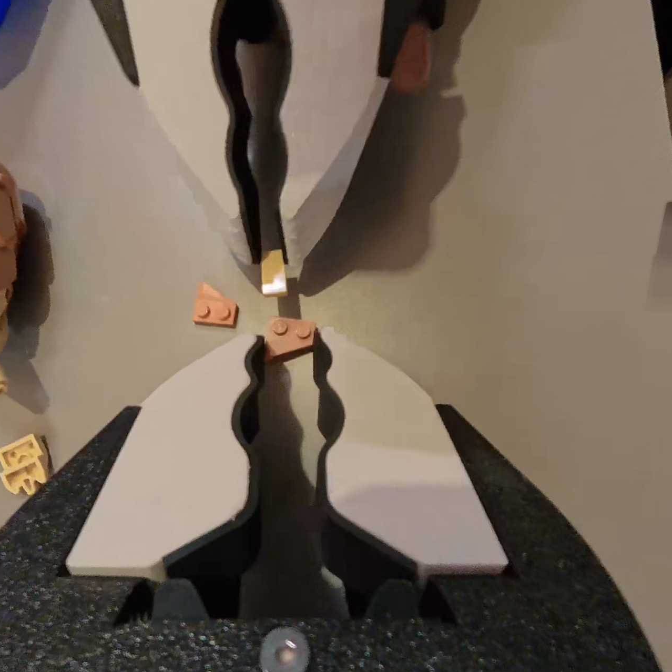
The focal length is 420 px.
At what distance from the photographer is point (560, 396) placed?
0.141m

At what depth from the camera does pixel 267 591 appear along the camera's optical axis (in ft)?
0.424

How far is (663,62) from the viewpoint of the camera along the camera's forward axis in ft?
1.062

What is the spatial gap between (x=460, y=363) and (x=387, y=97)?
0.107 m

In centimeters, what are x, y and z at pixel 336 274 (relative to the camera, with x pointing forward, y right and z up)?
(15.6, -0.1, 2.1)

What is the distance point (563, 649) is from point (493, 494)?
0.025 metres

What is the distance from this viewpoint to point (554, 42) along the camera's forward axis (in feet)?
0.570

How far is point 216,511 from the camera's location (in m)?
0.067

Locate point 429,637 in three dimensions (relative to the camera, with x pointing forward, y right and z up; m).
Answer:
(0.050, 0.011, -0.037)

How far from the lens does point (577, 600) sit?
6.1 centimetres

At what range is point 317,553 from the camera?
0.431 ft

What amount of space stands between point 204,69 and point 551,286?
4.82 inches

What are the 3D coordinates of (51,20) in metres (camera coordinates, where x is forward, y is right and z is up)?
(0.198, -0.136, 0.148)

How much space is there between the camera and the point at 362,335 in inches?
5.91

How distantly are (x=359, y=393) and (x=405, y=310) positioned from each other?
59mm

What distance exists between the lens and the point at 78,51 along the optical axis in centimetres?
19.2

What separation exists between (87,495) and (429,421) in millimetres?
68

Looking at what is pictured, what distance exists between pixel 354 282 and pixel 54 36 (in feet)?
0.617
